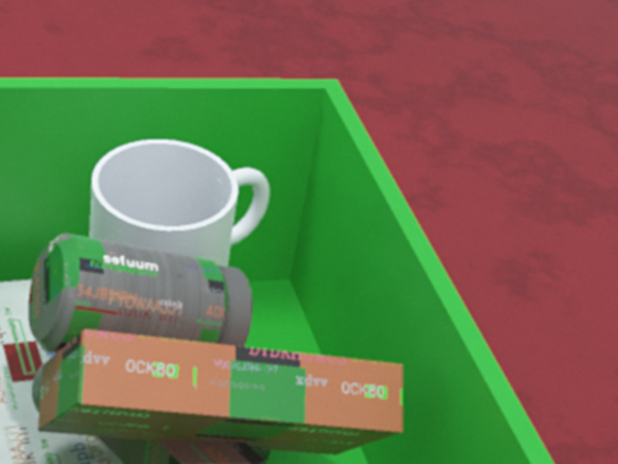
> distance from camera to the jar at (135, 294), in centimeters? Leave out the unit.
73.9
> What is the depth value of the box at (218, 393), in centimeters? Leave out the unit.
71.5
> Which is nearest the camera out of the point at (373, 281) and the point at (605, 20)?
point at (373, 281)
